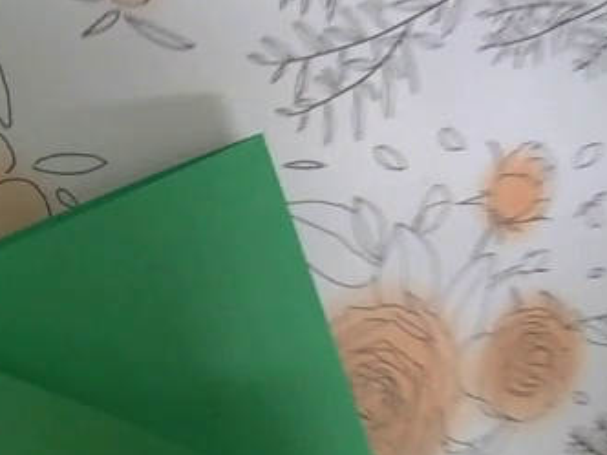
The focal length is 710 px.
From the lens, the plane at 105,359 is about 10.9 centimeters away.
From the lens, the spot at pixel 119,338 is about 11.0 centimeters away.
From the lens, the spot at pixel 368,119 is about 13.9 centimeters away.
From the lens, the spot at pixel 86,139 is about 11.4 centimeters away.
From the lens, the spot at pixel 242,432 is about 11.8 centimeters away.
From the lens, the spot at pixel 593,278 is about 17.1 centimeters away.
